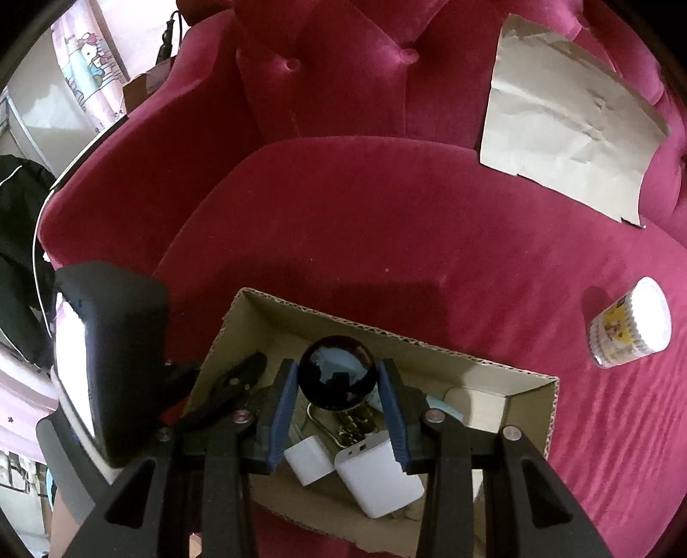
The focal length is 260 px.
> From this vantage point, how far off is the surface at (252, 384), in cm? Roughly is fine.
18cm
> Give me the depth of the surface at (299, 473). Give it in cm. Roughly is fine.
14cm
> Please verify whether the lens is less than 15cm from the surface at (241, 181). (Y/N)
N
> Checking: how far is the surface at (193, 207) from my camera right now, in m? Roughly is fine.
0.34m
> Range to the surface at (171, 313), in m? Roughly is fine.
0.25m
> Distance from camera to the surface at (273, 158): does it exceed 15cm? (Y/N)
Y
